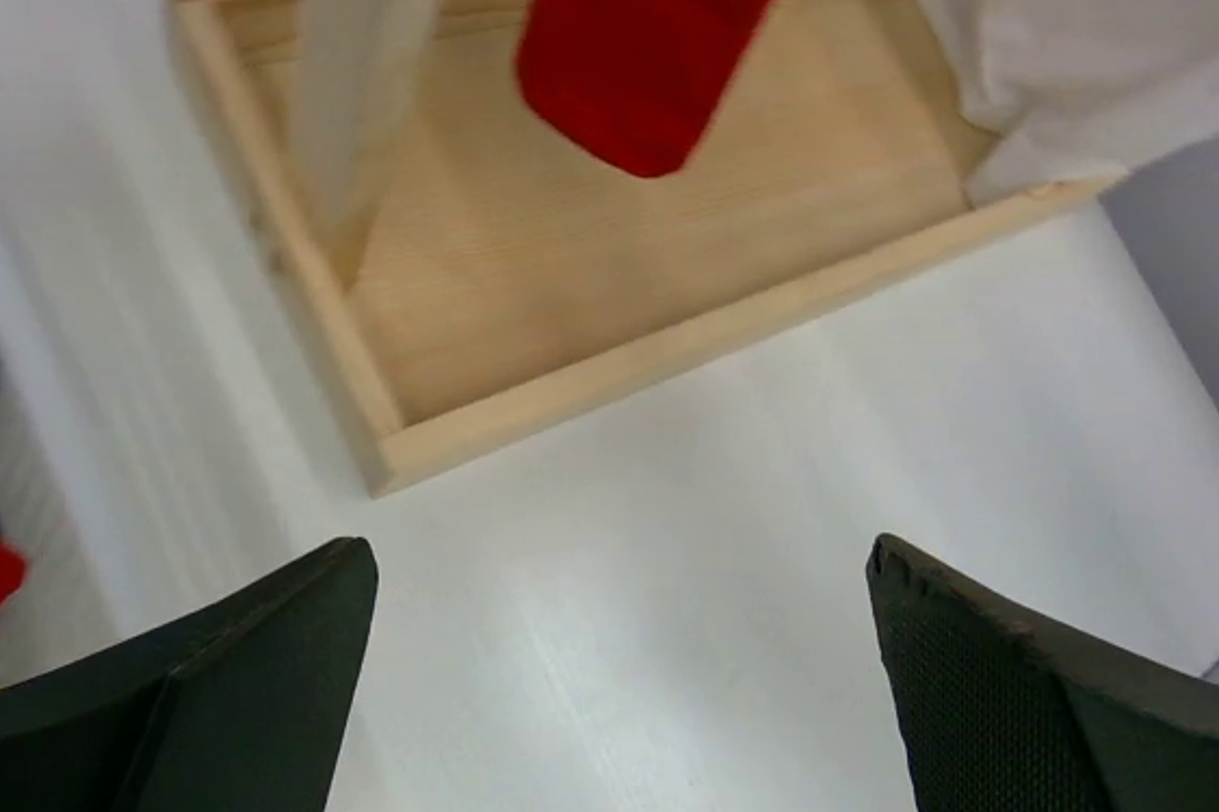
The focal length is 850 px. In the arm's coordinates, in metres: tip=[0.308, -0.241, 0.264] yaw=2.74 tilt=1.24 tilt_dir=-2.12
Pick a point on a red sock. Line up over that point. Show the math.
Red sock: at (646, 16)
Where the gripper would land: (396, 671)
Gap right in the image ≈ 0.038 m
Gap up in the image ≈ 0.202 m
Image right, in the arm's axes = (cos(yaw), sin(yaw)) = (cos(2.74), sin(2.74)) = (-0.920, 0.391)
Image up, in the arm's axes = (-sin(yaw), cos(yaw)) = (-0.391, -0.920)
Move = gap right · image right + gap up · image up = 0.038 · (-0.920, 0.391) + 0.202 · (-0.391, -0.920) = (-0.114, -0.171) m
Goal = tip + move = (0.308, -0.241) + (-0.114, -0.171) = (0.194, -0.412) m
Length of the move = √((-0.114)² + (-0.171)²) = 0.206 m
Lined up already (within 0.02 m)? 0.206 ≥ 0.02, so no
